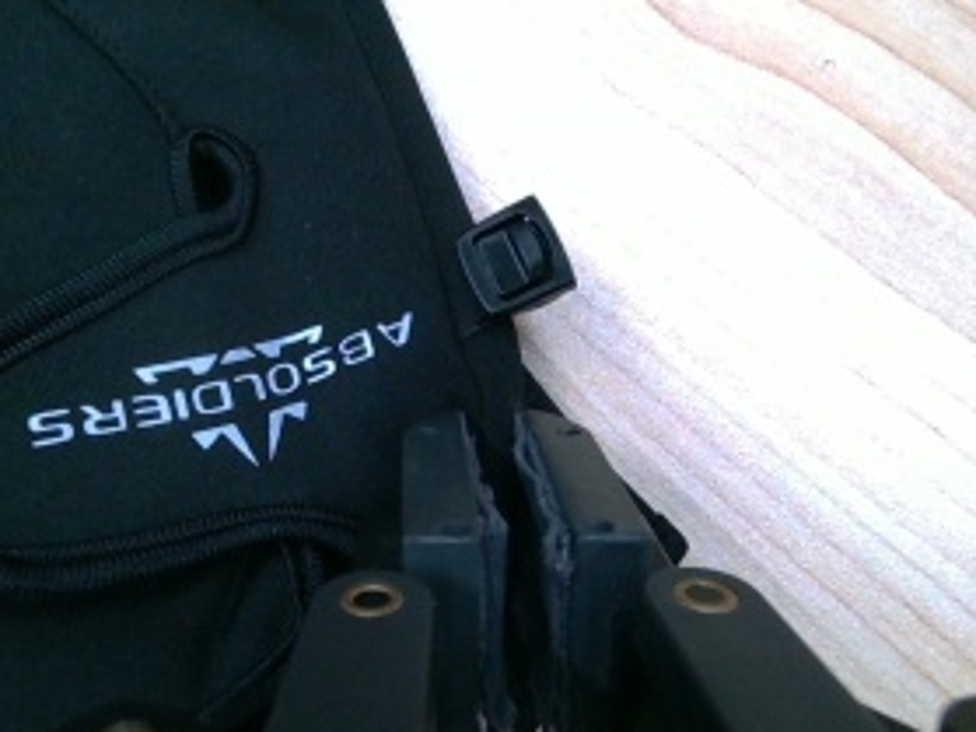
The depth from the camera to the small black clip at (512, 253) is 0.09 m.
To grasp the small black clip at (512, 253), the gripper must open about 0.01 m.
